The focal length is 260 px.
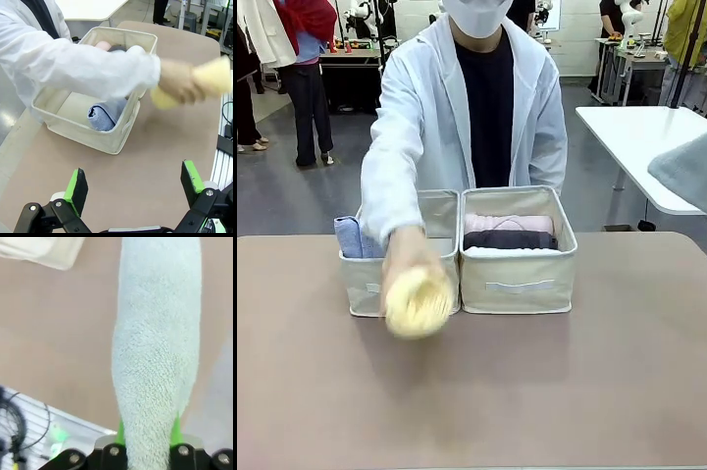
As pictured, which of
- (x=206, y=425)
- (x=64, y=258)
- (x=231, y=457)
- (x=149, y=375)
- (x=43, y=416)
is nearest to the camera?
(x=231, y=457)

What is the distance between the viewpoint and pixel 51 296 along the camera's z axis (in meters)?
0.528

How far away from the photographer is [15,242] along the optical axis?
0.503 metres

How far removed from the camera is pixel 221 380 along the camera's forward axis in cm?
147.1

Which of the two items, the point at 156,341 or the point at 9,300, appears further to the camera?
the point at 9,300

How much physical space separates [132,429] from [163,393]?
0.022 meters

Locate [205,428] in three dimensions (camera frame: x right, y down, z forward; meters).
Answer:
(0.562, 0.486, 1.537)

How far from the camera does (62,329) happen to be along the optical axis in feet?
1.775

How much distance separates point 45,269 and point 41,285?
0.035 meters

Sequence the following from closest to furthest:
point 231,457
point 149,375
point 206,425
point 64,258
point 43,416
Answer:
point 231,457, point 149,375, point 64,258, point 43,416, point 206,425

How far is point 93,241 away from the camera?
49.9 centimetres

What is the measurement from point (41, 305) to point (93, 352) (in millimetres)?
151

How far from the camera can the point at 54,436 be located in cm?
74.2

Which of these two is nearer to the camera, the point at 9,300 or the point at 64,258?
the point at 64,258

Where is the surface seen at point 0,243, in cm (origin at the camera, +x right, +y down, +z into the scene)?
(-26.2, -24.2, 50.1)

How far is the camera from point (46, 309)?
0.534 metres

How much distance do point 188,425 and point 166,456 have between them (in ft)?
5.075

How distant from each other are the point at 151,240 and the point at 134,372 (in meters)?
0.076

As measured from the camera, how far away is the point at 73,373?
22.06 inches

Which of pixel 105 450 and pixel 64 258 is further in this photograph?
pixel 64 258

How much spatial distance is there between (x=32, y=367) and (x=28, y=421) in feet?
0.886

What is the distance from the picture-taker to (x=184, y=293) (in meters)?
0.136

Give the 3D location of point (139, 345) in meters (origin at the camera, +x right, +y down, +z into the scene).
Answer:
(0.011, -0.004, 0.126)
